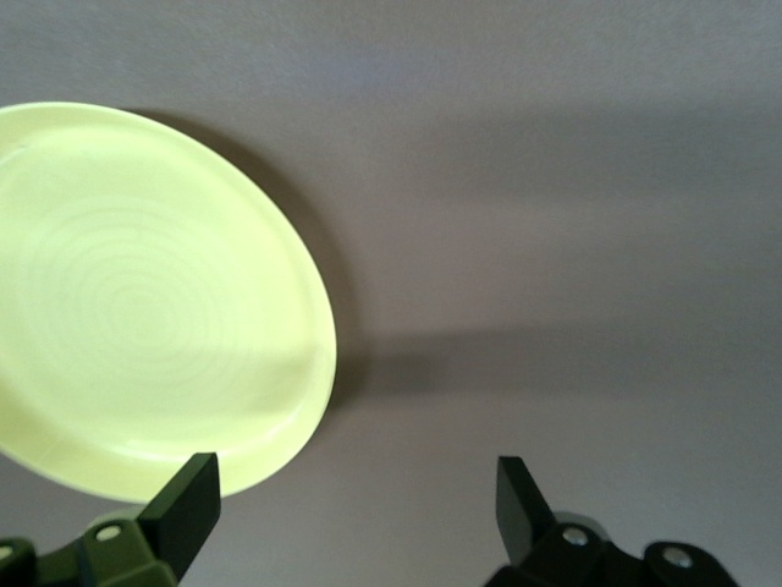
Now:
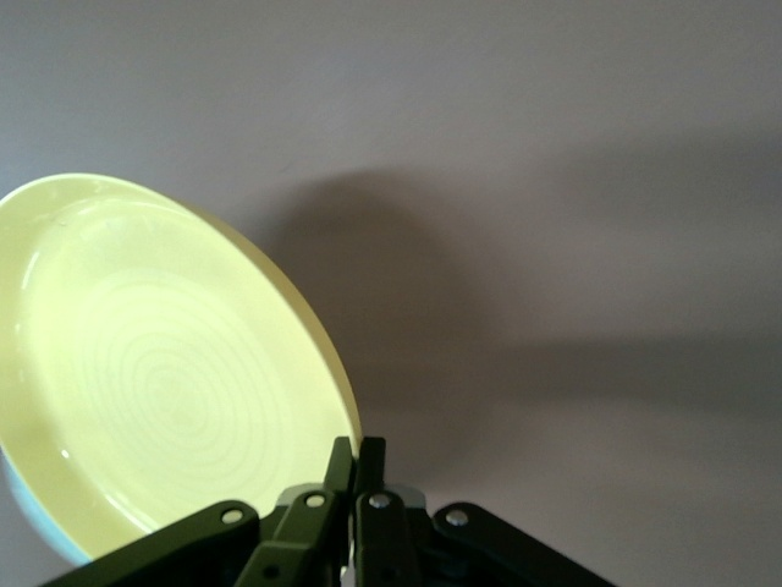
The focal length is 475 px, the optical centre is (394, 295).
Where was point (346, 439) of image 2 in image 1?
on the gripper
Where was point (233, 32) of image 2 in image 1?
out of view
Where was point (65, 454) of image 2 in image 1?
out of view
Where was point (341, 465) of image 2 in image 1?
on the gripper
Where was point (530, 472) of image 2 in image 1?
out of view
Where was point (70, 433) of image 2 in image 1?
out of view
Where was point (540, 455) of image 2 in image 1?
out of view
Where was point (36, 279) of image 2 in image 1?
out of view
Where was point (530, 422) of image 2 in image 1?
out of view
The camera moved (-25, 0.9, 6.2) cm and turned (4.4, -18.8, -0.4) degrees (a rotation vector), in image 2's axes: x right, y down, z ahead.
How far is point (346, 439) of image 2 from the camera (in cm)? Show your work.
Same point in image 1: it moves with the camera, so can't triangulate
Estimated depth ~ 15.3 cm
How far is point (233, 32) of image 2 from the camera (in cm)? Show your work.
Same point in image 1: out of view, so can't triangulate
Estimated depth ~ 23.0 cm
